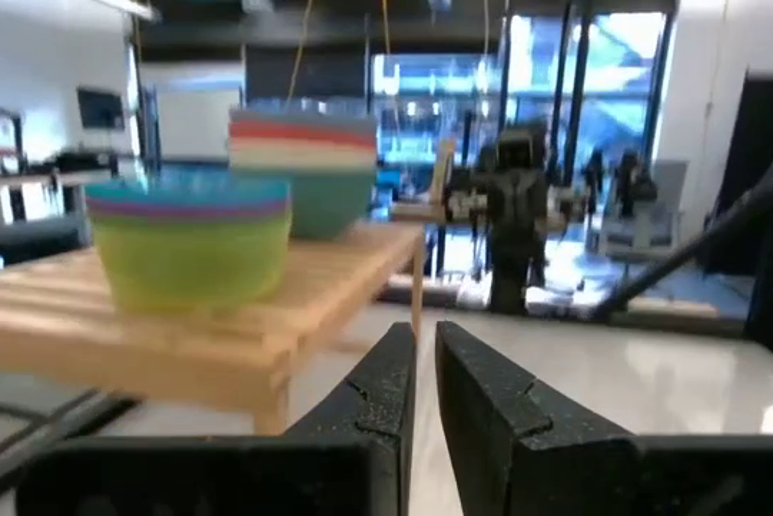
Length of the straight line joining the dark teal bowl seen at (329, 192) and the lime green bowl seen at (183, 265) (m)? No need to be exact.
0.21
